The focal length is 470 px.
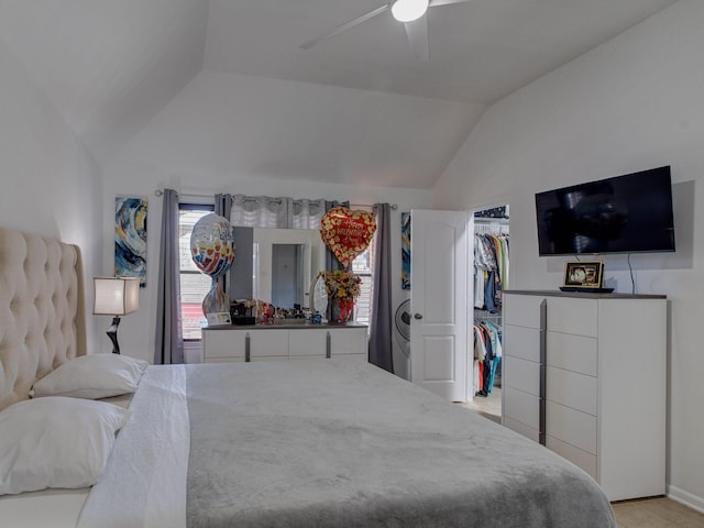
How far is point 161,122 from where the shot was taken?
430 cm

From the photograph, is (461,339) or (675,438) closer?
(675,438)

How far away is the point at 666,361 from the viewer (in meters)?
2.81

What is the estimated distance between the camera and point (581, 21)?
304 centimetres

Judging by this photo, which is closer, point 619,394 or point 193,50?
point 619,394

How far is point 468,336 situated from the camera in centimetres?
490

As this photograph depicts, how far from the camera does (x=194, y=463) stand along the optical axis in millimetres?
1457

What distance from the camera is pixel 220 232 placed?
4.35 meters

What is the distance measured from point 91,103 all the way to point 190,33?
0.79m

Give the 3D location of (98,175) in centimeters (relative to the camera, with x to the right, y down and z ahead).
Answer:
(-223, -78, 412)

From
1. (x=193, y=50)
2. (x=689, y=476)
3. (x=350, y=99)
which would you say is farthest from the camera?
(x=350, y=99)

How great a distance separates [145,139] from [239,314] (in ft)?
6.10

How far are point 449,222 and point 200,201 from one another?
2.56m

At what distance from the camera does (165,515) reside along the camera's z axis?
116 cm

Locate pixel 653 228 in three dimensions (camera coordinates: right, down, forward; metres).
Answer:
(1.74, -0.21, 2.70)

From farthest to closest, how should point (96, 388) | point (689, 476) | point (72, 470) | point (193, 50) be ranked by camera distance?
point (193, 50), point (689, 476), point (96, 388), point (72, 470)

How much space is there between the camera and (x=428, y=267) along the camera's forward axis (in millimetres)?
4812

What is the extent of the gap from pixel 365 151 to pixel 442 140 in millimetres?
830

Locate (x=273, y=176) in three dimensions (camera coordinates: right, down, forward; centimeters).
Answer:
(-83, -93, 496)

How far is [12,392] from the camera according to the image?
185 cm

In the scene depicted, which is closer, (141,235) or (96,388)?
(96,388)

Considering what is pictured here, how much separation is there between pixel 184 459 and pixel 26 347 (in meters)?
1.09

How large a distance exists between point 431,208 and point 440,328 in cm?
148
